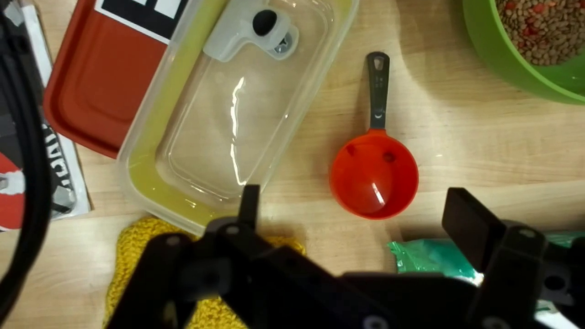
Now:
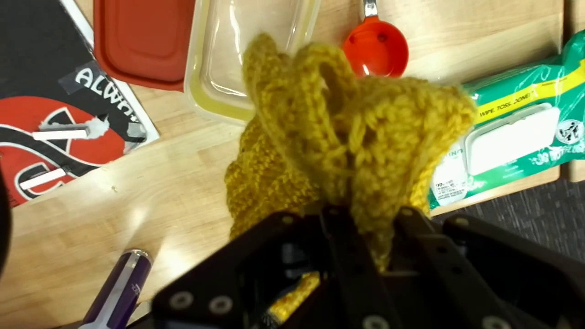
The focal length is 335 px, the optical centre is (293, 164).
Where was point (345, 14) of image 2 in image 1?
[348, 120]
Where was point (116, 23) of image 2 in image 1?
[81, 72]
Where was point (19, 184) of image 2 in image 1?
out of view
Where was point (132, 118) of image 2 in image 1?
[64, 181]
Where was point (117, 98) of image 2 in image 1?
[54, 153]
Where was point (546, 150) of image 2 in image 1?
out of view
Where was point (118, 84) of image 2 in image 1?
[60, 138]
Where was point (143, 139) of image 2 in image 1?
[68, 209]
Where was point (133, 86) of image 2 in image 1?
[77, 144]
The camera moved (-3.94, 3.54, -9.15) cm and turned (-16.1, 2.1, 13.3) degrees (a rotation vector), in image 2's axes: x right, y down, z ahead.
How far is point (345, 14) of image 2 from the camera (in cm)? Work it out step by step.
Match in image 1: (348, 120)
Lens distortion: small
With the camera's turn undone = (348, 120) rotated by (16.1, -2.1, -13.3) degrees = (316, 8)
Disparity in x = 316 − 345 = -29 px
Pixels from centre = 316 − 293 = 23 px
Depth = (focal length × move right − pixels from centre × move ahead) / disparity = (335 × (-3.94) − 23 × (-9.15)) / (-29) = (-1319.9 − (-210.45)) / (-29) = -1109.45 / (-29) = 38.3 cm
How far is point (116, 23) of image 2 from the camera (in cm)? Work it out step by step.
Match in image 1: (81, 72)
Lens distortion: small
With the camera's turn undone = (81, 72) rotated by (16.1, -2.1, -13.3) degrees = (10, 19)
Disparity in x = 10 − 116 = -106 px
Pixels from centre = 10 − 293 = -283 px
Depth = (focal length × move right − pixels from centre × move ahead) / disparity = (335 × (-3.94) − (-283) × (-9.15)) / (-106) = (-1319.9 − 2589.45) / (-106) = -3909.35 / (-106) = 36.9 cm
